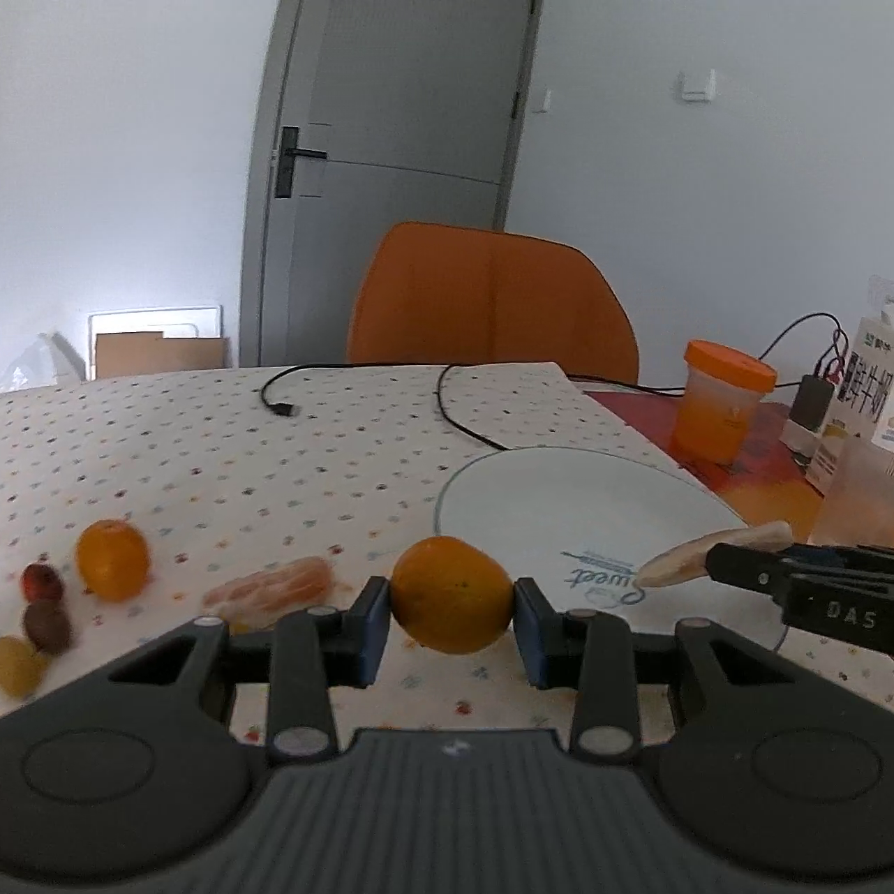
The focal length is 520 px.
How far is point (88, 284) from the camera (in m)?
1.258
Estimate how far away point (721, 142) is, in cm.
83.2
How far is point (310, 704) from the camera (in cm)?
6.9
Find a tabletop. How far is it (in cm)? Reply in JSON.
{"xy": [181, 447], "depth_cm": 34.9}
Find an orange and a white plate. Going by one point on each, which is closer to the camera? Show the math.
Orange: pixel (451, 594), depth ~ 13.7 cm
White plate: pixel (572, 503), depth ~ 33.7 cm
Compare the depths: 13.7 < 33.7
Closer to the camera: orange
